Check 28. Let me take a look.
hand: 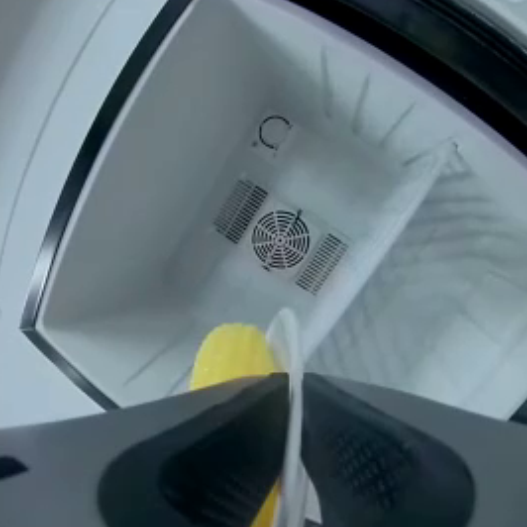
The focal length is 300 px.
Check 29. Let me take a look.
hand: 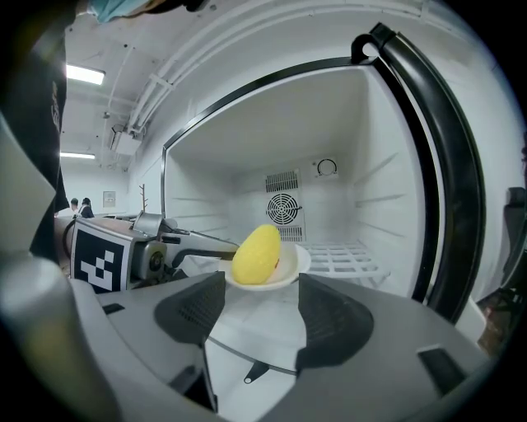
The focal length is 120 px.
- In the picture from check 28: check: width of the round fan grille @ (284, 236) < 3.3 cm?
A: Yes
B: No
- B
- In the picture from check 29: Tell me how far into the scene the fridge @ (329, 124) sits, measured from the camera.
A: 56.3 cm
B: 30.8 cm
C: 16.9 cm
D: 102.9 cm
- C
